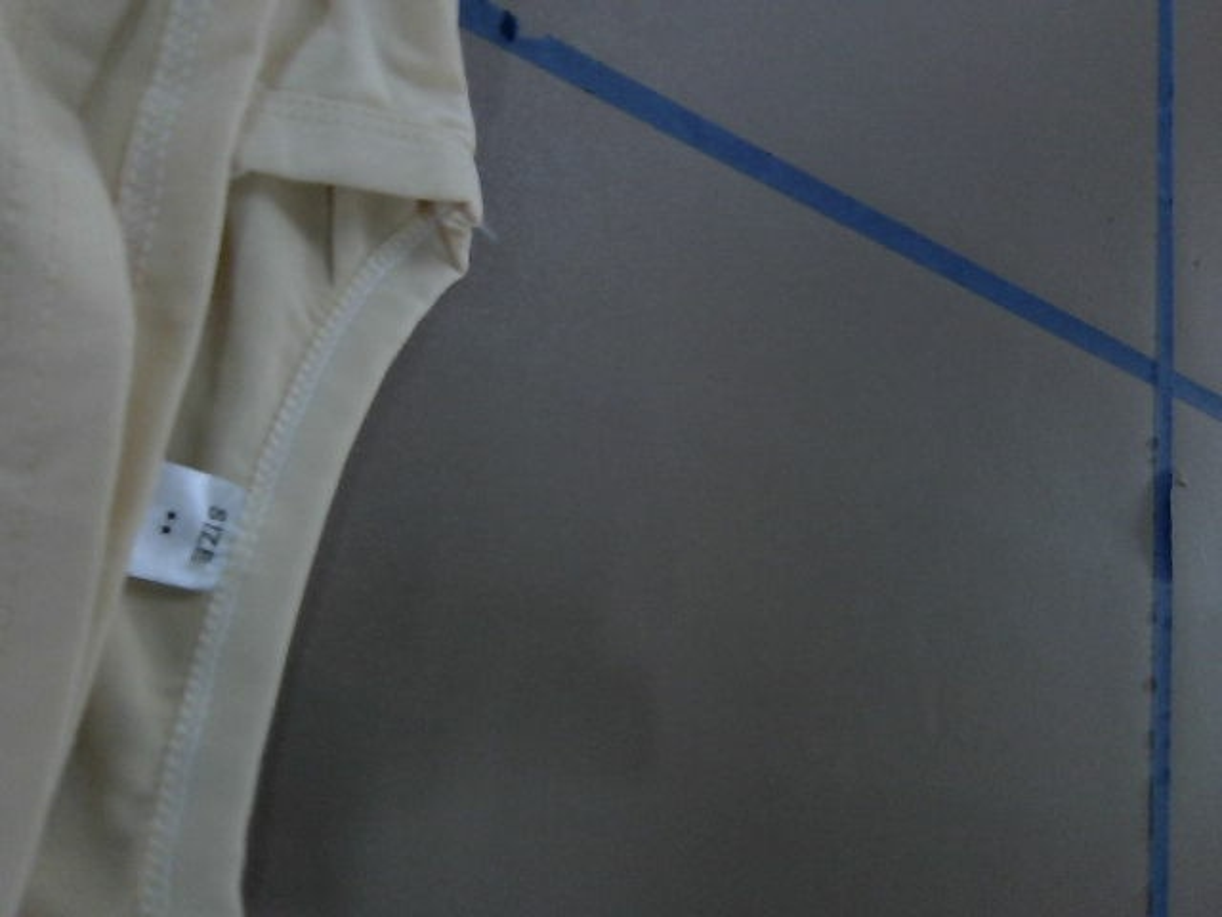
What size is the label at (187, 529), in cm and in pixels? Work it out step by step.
True span ≈ 2.1 cm
Endpoints: (169, 586), (205, 475)
Apparent span = √((205 - 169)² + (586 - 475)²) = 117 px
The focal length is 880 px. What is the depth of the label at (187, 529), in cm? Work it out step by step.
Distance = focal length × true span / apparent span = 880 × 2.1 / 117 = 15.8 cm
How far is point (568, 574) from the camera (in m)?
0.200
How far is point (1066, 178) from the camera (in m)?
0.318
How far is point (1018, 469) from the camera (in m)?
0.279
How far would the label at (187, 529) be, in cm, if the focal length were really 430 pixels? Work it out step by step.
Distance = focal length × true span / apparent span = 430 × 2.1 / 117 = 7.7 cm
